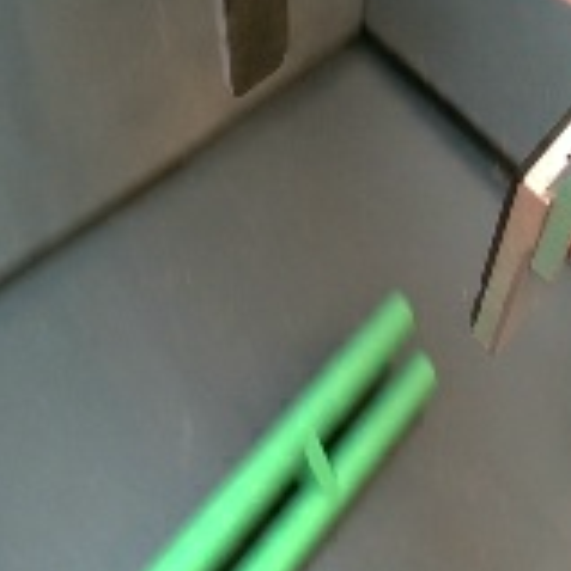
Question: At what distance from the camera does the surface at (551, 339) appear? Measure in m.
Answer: 0.226 m

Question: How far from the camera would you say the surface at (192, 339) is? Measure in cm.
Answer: 23.1 cm

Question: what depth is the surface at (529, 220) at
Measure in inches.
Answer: 3.9 in

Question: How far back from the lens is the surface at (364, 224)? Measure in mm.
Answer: 256 mm

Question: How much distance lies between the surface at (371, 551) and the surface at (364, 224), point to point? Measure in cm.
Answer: 11.1 cm

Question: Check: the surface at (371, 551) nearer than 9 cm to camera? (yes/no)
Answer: No

